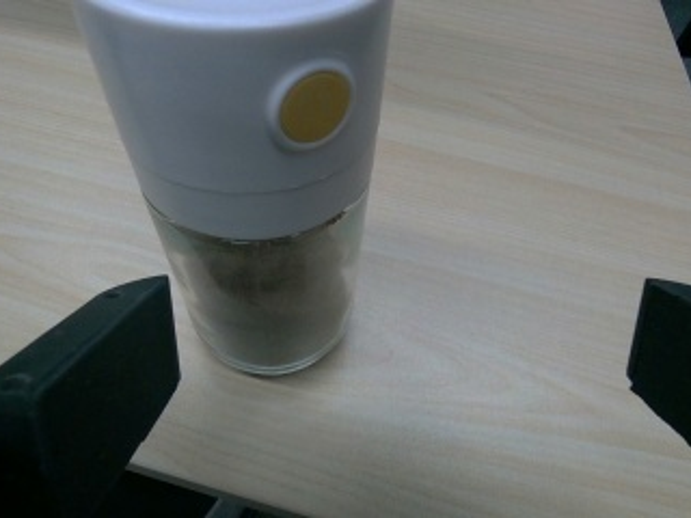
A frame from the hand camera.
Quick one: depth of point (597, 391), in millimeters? 157 mm
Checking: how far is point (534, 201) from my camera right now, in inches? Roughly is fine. 8 in
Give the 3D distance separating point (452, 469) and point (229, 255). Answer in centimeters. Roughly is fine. 9 cm
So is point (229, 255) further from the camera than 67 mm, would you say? yes
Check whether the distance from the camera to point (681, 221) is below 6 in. no
